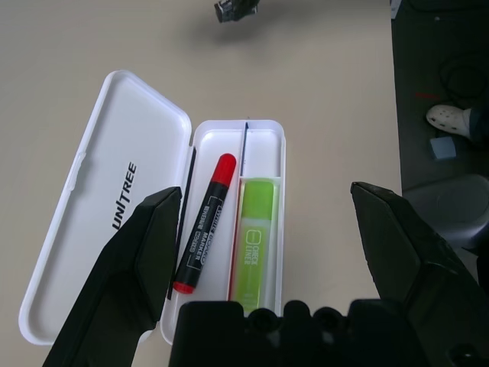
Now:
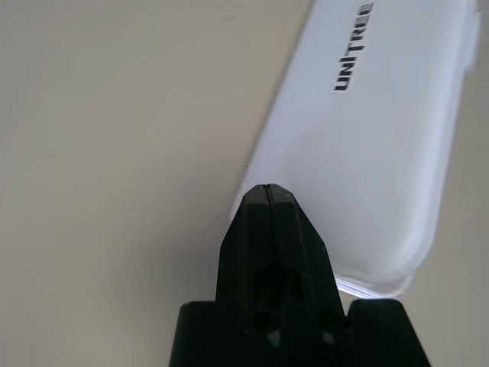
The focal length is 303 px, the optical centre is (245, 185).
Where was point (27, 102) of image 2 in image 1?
out of view
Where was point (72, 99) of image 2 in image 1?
[14, 264]
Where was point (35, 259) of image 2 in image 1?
out of view
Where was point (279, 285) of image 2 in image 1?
on the gripper
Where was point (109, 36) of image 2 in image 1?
[34, 204]
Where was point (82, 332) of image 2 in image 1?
out of view
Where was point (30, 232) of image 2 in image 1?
out of view
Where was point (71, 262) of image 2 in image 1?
out of view
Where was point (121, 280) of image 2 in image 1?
out of view
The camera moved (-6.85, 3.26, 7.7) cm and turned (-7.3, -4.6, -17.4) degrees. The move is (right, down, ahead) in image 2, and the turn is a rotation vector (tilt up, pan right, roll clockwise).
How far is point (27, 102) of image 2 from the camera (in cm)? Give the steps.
In image 1: out of view, so can't triangulate
Estimated depth ≈ 19.9 cm
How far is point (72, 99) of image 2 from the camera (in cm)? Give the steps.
In image 1: (14, 264)
Lens distortion: small
Without the rotation = (14, 264) rotated by (7.3, 4.6, 17.4) degrees = (46, 157)
Disparity in y = 157 − 99 = 58 px
Pixels from centre = 157 − 185 = -28 px
Depth = (focal length × move down − pixels from centre × move ahead) ÷ disparity = (303 × 3.26 − (-28) × 7.7) ÷ 58 = (987.78 − (-215.6)) ÷ 58 = 1203.38 ÷ 58 = 20.7 cm
